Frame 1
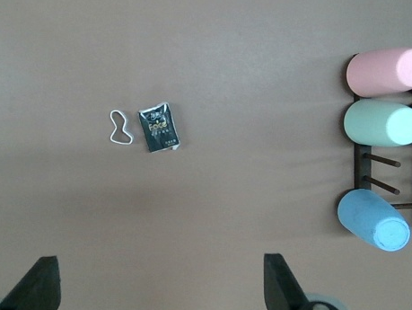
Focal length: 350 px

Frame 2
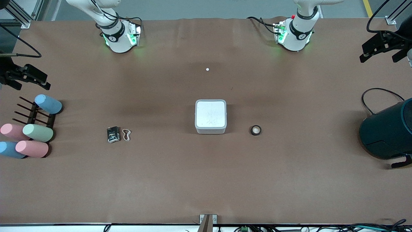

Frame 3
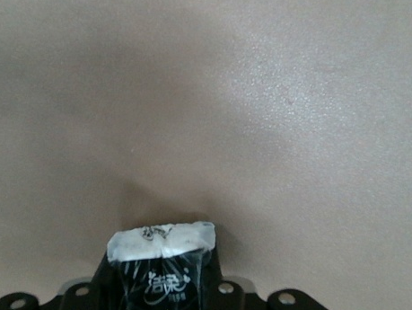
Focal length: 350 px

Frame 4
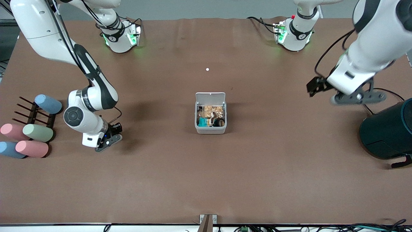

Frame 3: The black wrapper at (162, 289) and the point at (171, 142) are 6 cm apart.
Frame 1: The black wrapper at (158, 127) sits 58 cm from the camera.
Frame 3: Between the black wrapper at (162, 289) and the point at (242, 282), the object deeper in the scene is the point at (242, 282).
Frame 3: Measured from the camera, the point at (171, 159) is 15 cm away.
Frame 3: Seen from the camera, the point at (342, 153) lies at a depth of 15 cm.
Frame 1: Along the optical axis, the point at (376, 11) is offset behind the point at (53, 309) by 44 cm.
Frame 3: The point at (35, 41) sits 14 cm from the camera.
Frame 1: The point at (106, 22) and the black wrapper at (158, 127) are 20 cm apart.
